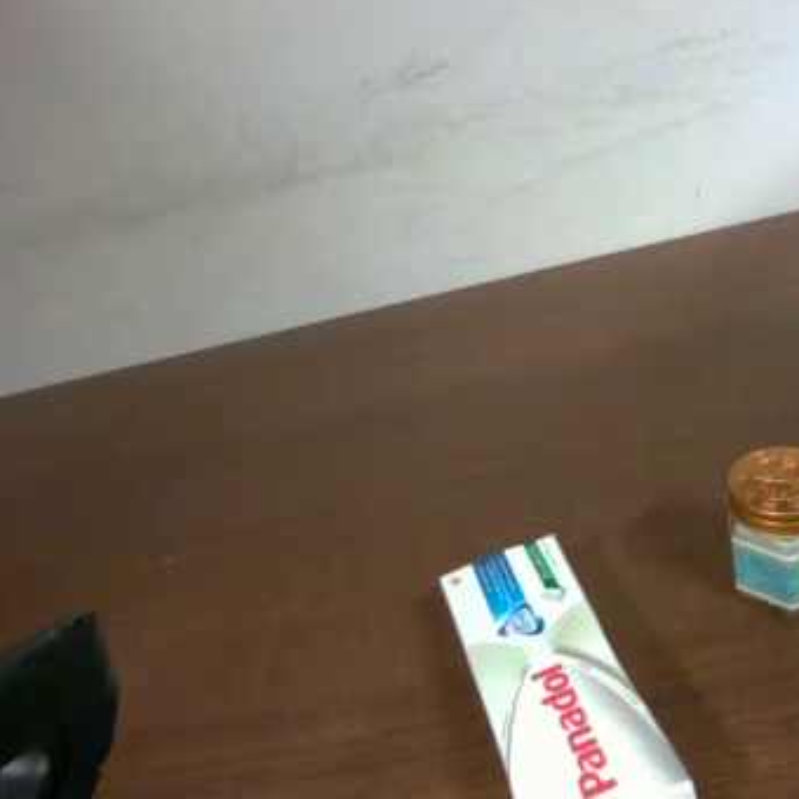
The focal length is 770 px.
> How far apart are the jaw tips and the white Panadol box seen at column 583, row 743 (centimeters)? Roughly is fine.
Around 16 cm to the white Panadol box seen at column 583, row 743.
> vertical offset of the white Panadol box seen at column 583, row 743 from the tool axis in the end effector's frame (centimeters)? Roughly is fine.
The gripper's vertical error to the white Panadol box seen at column 583, row 743, expressed in its own frame, is 13 cm down.
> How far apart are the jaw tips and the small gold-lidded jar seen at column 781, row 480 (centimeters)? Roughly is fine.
Around 21 cm to the small gold-lidded jar seen at column 781, row 480.
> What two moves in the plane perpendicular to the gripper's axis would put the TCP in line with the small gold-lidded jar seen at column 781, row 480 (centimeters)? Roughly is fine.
The in-plane displacement from the gripper axis to the small gold-lidded jar seen at column 781, row 480 amounts to 11 cm right and 8 cm down.
